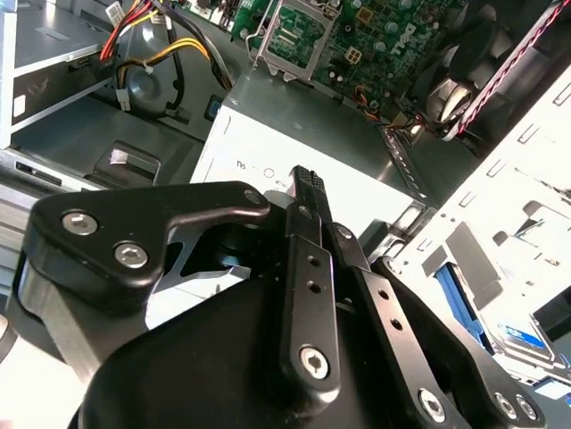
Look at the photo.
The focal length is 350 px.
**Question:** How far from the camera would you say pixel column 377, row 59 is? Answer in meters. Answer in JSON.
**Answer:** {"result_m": 0.301}

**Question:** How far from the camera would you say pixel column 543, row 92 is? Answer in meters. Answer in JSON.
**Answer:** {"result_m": 0.167}

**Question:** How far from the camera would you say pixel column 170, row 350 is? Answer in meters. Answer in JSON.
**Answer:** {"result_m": 0.062}

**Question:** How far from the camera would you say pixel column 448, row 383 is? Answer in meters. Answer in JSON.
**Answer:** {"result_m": 0.089}

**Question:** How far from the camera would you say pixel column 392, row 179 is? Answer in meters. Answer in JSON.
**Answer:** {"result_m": 0.228}

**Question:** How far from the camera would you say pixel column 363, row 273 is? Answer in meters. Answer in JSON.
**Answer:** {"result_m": 0.100}

